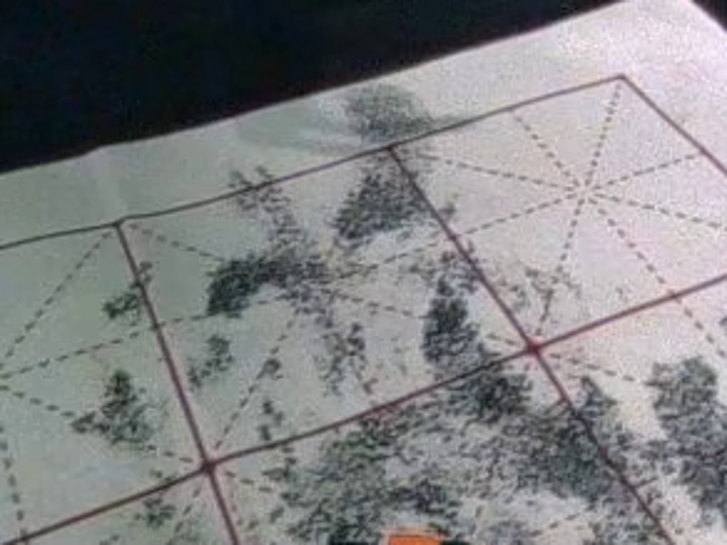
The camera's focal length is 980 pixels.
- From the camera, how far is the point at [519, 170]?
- It's about 33.5 centimetres away.
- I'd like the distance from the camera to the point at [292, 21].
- It's about 39.7 centimetres away.
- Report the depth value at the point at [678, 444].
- About 26.2 centimetres from the camera.
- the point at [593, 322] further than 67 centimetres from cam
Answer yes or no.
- no
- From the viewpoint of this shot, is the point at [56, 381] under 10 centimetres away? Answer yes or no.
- no
